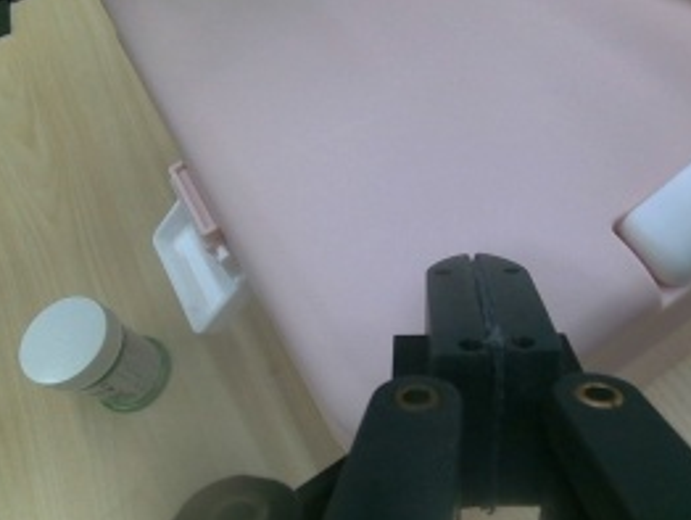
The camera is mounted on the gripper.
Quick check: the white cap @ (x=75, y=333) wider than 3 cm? yes
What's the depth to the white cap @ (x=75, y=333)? 24.6 cm
